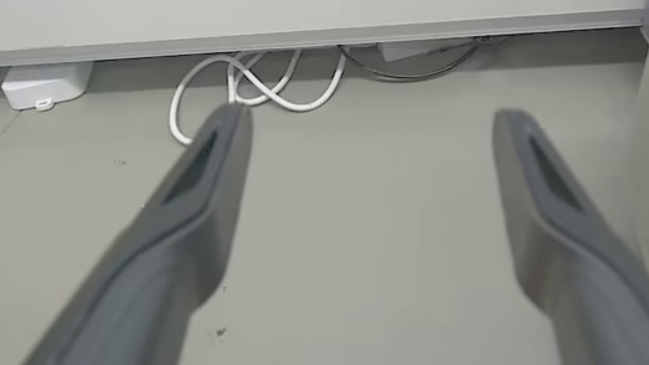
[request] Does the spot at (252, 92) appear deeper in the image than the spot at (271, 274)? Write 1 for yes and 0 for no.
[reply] 1
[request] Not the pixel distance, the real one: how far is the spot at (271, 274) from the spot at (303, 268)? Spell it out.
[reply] twenty-eight millimetres
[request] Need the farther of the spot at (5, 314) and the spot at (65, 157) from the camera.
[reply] the spot at (65, 157)
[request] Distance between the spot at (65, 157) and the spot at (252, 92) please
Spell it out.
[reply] two hundred fourteen millimetres
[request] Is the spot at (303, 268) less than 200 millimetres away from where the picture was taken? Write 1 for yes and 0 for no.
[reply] 0
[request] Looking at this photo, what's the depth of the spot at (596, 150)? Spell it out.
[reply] five hundred sixty-two millimetres
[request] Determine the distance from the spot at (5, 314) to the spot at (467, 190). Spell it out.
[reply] four hundred thirteen millimetres
